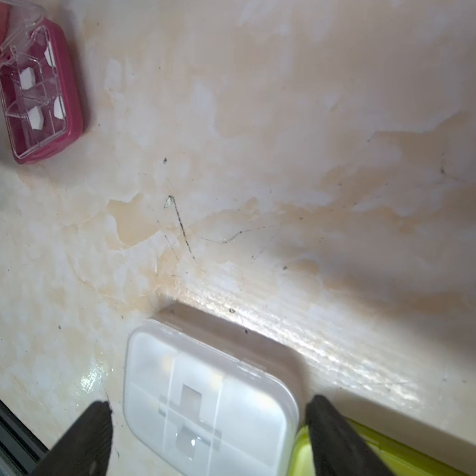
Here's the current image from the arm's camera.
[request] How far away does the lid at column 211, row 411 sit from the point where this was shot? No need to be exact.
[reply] Somewhere near 15 cm.
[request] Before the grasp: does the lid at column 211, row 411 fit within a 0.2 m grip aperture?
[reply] yes
